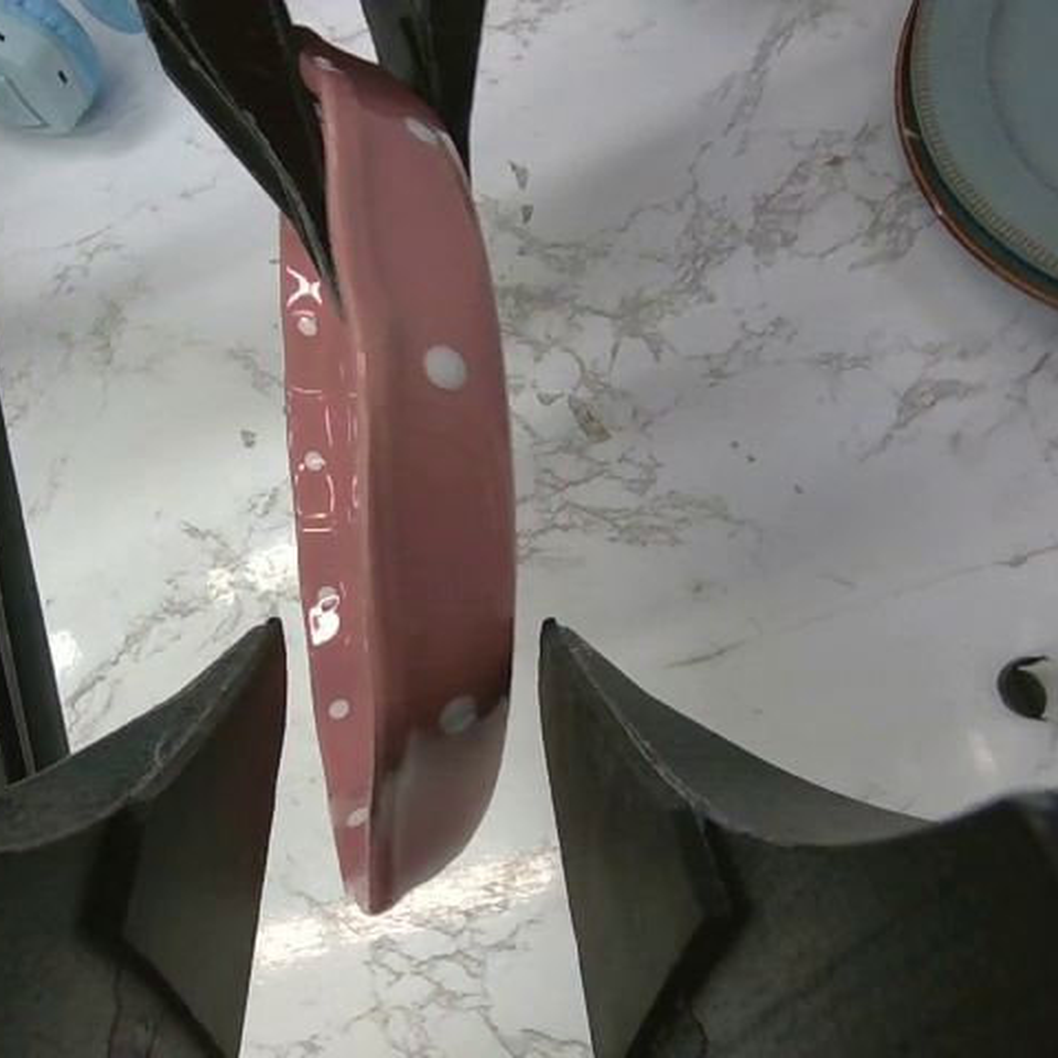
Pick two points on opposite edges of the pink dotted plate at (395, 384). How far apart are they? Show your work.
Actual size: about 14.5 cm
Edges: (373, 67), (429, 878)
Size in the image = sqrt((429 - 373)^2 + (878 - 67)^2) = 813 px
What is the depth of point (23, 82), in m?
0.430
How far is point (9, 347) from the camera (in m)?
0.487
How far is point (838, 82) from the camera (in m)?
0.376
